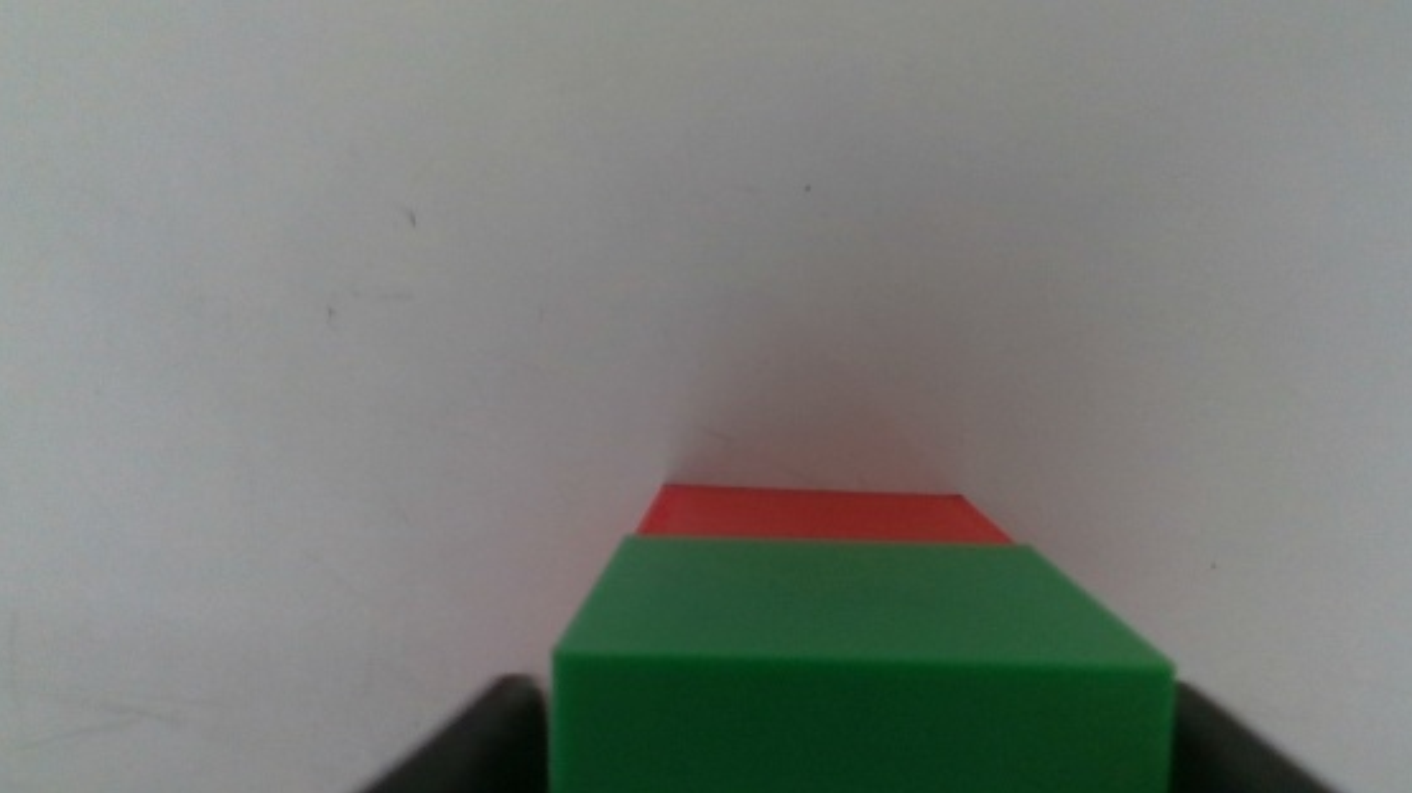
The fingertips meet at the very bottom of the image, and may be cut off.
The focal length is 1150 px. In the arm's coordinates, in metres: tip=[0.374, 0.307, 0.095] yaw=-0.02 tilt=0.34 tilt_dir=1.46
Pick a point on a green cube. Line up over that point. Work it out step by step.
Green cube: at (865, 715)
Spot straight below the gripper: (826, 773)
Gap right in the image ~ 0.000 m
Gap up in the image ~ 0.014 m
Image right, in the arm's axes = (cos(yaw), sin(yaw)) = (cos(-0.02), sin(-0.02)) = (1.000, -0.020)
Image up, in the arm's axes = (-sin(yaw), cos(yaw)) = (0.020, 1.000)
Move = gap right * image right + gap up * image up = 0.000 * (1.000, -0.020) + 0.014 * (0.020, 1.000) = (0.000, 0.014) m
Target = tip + move = (0.374, 0.307) + (0.000, 0.014) = (0.374, 0.321) m
Distance to move = sqrt(0.000**2 + 0.014**2) = 0.014 m
Lined up already (within 0.02 m)? 0.014 < 0.02, so yes
